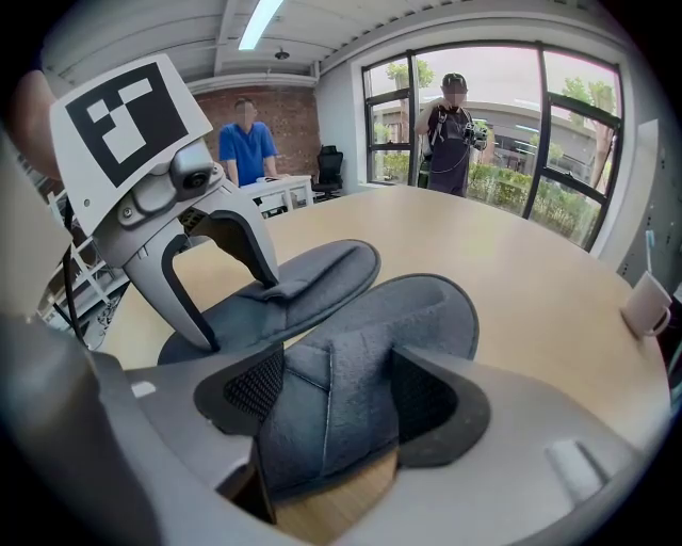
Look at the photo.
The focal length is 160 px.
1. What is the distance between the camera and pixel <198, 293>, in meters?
0.166 meters.
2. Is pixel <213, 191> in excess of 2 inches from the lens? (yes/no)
Yes.
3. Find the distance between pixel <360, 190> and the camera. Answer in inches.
105.0 inches.
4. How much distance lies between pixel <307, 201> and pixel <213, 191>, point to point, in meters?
1.349 meters.
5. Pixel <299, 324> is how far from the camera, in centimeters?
12.5 centimeters.
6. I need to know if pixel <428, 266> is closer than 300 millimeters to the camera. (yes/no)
Yes.
